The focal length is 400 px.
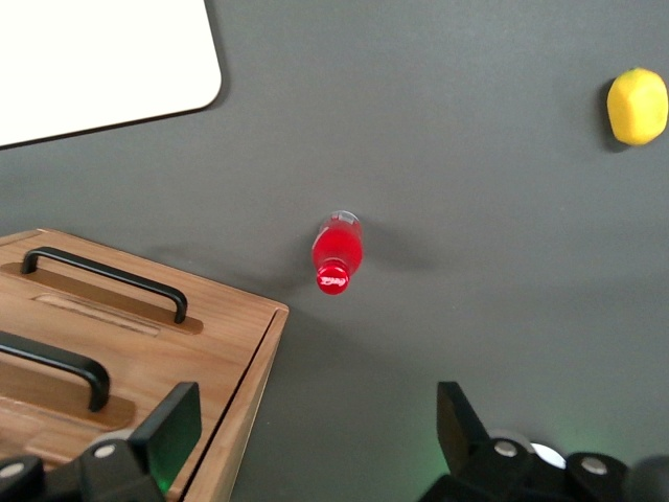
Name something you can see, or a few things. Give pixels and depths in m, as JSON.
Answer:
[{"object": "bottle", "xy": [338, 252], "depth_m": 0.378}]

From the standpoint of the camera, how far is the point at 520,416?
593mm

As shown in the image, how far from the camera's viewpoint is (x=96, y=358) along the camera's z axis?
323 millimetres

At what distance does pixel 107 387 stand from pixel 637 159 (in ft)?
1.963

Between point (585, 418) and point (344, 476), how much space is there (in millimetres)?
375

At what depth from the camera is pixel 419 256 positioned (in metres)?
0.526

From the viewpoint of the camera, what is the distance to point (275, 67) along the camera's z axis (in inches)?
18.24

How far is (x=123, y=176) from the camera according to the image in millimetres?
503

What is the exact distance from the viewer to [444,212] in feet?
1.668

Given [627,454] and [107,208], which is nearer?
[107,208]

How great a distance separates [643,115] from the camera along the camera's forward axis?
42.8 cm

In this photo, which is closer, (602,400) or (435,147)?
(435,147)

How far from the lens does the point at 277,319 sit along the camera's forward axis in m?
0.499

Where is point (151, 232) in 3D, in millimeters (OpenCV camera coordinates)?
(-246, -25, 524)

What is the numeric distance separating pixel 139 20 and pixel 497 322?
577 mm

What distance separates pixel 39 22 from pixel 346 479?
733mm

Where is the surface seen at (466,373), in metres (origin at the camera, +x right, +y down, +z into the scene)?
(0.182, 0.175, 0.574)

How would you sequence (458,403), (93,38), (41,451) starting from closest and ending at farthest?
(458,403)
(41,451)
(93,38)
